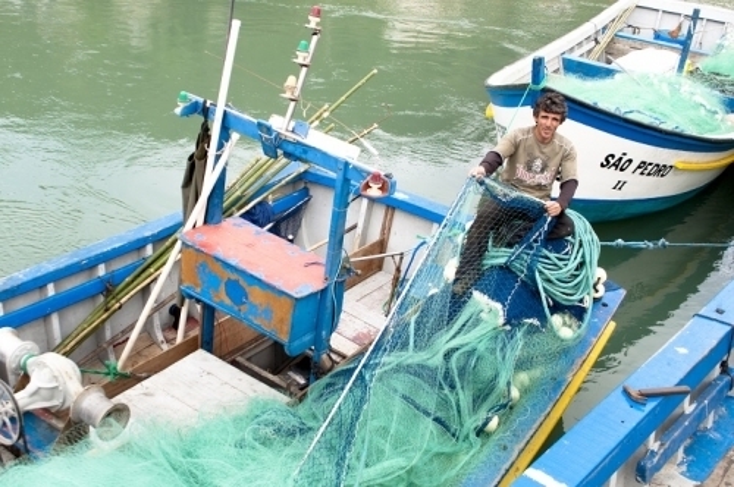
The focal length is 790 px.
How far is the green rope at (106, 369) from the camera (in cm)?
403.5
